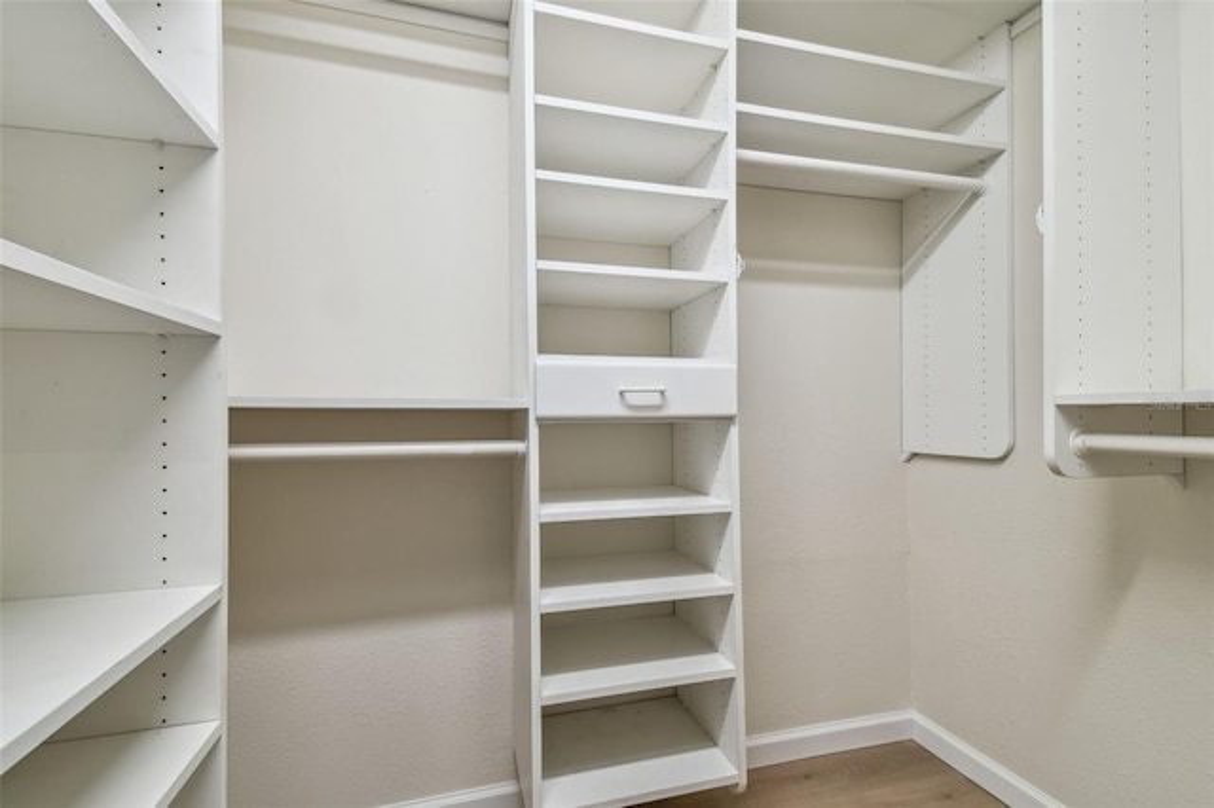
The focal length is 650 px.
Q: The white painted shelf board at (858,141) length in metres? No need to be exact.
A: 0.7 m
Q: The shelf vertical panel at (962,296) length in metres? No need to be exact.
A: 1.2 m
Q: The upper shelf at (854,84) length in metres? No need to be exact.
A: 0.7 m
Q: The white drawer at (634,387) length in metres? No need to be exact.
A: 0.4 m
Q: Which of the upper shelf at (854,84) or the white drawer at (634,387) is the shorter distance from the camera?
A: The white drawer
